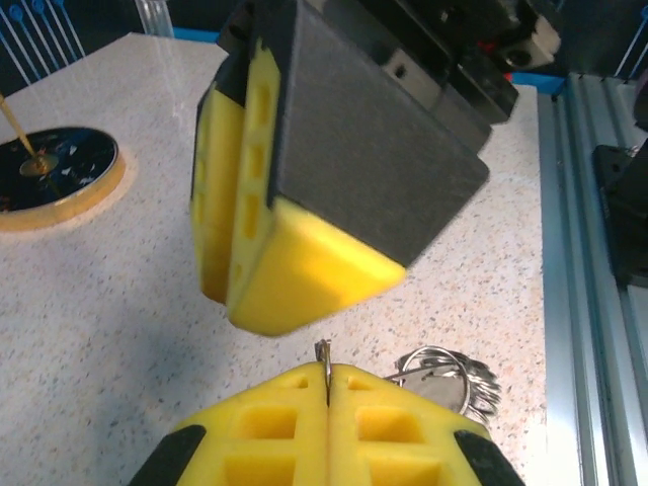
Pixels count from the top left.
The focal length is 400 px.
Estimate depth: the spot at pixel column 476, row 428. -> The depth is 2.5 inches.
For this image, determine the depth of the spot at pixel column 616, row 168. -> It's about 16.2 inches away.
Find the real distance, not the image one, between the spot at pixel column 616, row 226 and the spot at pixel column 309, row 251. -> That's roughly 14.8 inches.
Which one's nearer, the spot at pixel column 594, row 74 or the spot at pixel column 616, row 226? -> The spot at pixel column 616, row 226, it seems.
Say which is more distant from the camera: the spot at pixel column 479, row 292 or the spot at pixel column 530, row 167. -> The spot at pixel column 530, row 167 sits farther back.
